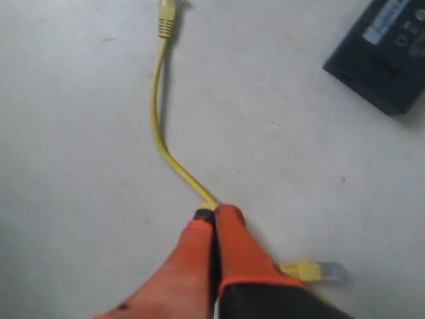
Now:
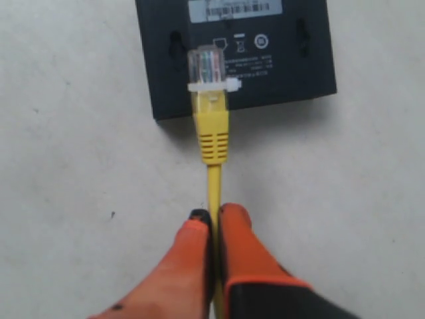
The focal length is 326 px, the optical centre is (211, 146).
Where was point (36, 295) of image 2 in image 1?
[314, 242]
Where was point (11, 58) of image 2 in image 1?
[258, 93]
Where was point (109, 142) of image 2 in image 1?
[335, 129]
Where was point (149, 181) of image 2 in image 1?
[371, 149]
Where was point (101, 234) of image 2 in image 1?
[347, 193]
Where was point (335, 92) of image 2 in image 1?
out of view
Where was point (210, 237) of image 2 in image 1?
on the gripper
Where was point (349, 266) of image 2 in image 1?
out of view
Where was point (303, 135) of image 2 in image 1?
out of view
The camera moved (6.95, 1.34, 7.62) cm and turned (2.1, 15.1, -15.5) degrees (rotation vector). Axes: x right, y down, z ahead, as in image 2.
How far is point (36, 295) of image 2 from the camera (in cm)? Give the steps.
In image 1: (314, 242)
Lens distortion: small
With the camera's turn undone = (314, 242) rotated by (-2.1, -15.1, 15.5) degrees = (197, 264)
Disparity in x = 197 - 36 = 161 px
Pixels from centre = 197 - 211 = -14 px
Depth = (focal length · move right - pixels from centre · move ahead) / disparity = (326 · 6.95 - (-14) · 7.62) / 161 = (2265.7 - (-106.68)) / 161 = 2372.38 / 161 = 14.7 cm
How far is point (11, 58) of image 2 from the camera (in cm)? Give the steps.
In image 1: (258, 93)
Lens distortion: small
With the camera's turn undone = (258, 93) rotated by (-2.1, -15.1, 15.5) degrees = (183, 108)
Disparity in x = 183 - 11 = 172 px
Pixels from centre = 183 - 211 = -28 px
Depth = (focal length · move right - pixels from centre · move ahead) / disparity = (326 · 6.95 - (-28) · 7.62) / 172 = (2265.7 - (-213.36)) / 172 = 2479.06 / 172 = 14.4 cm
